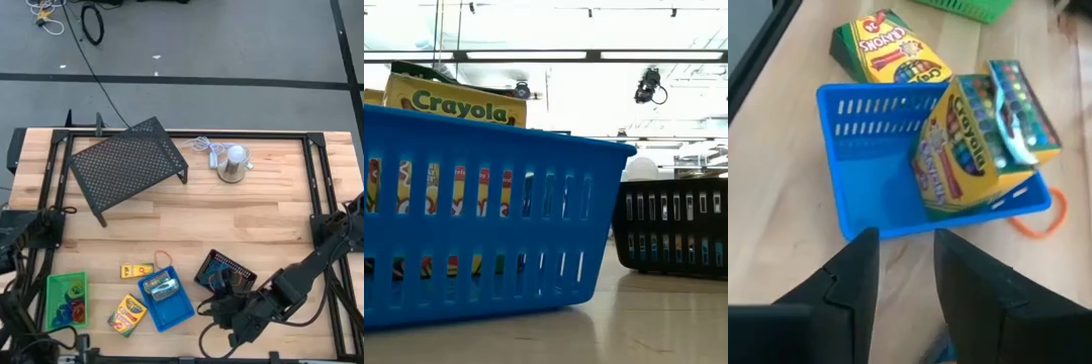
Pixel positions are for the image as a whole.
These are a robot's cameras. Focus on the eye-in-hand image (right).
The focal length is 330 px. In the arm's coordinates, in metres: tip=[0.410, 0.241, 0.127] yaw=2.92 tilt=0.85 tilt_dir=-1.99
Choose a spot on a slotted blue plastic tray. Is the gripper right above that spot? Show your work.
Slotted blue plastic tray: at (894, 192)
Going straight down, the gripper lands at: (852, 298)
Gap right in the image ≈ 0.030 m
Gap up in the image ≈ 0.084 m
Image right, in the arm's axes = (cos(yaw), sin(yaw)) = (cos(2.92), sin(2.92)) = (-0.976, 0.220)
Image up, in the arm's axes = (-sin(yaw), cos(yaw)) = (-0.220, -0.976)
Move = gap right × image right + gap up × image up = 0.030 × (-0.976, 0.220) + 0.084 × (-0.220, -0.976) = (-0.048, -0.075) m
New position = tip + move = (0.410, 0.241) + (-0.048, -0.075) = (0.362, 0.166) m
Distance to move = √((-0.048)² + (-0.075)²) = 0.089 m
Lined up (within 0.02 m)? 0.089 ≥ 0.02, so no
